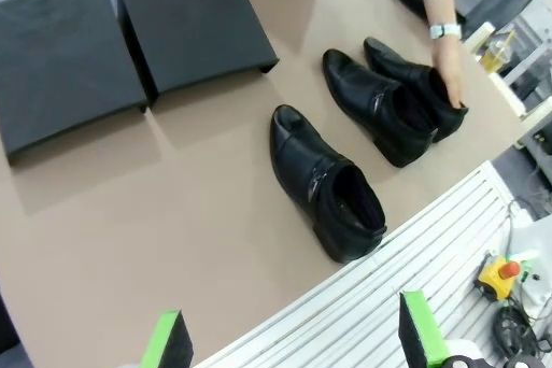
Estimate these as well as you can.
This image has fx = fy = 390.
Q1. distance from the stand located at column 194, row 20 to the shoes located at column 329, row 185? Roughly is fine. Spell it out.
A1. Thirty-four centimetres.

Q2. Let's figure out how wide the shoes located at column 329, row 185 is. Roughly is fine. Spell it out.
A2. Eleven centimetres.

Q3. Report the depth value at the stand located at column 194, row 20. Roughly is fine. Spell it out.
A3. Fifty-six centimetres.

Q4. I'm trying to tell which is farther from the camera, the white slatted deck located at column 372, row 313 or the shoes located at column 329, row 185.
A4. The white slatted deck.

